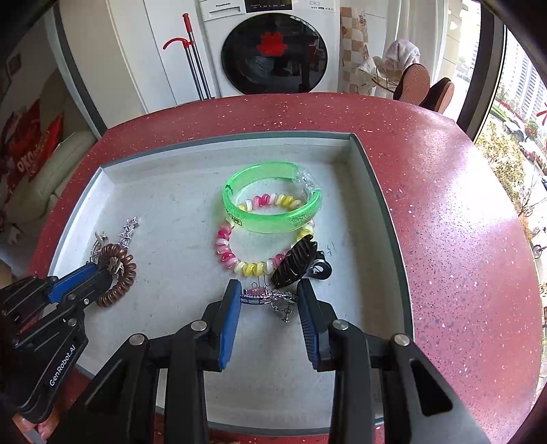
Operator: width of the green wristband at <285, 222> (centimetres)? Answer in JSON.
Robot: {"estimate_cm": 7.1}
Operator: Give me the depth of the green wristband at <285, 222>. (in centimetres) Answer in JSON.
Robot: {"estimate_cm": 13.7}
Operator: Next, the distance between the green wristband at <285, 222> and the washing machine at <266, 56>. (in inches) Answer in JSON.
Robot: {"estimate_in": 39.2}
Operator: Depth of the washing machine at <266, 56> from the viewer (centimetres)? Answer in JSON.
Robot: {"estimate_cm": 71.5}
